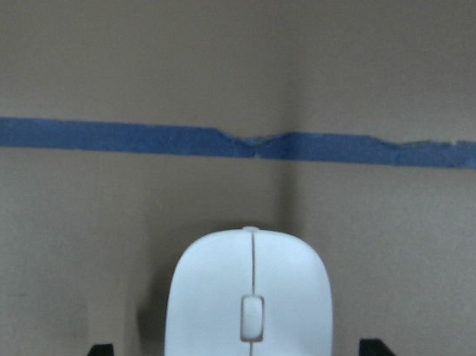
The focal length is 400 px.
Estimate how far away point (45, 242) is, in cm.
14.7
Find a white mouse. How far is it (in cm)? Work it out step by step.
Pixel: (247, 346)
Endpoints: (166, 320), (331, 320)
Size in pixels = 331 - 166 = 165 px
Actual size ~ 5.6 cm
Distance from the camera = focal length * actual size / size in pixels = 400 * 5.6 / 165 = 13.6 cm
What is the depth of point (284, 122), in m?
0.139
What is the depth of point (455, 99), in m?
0.139
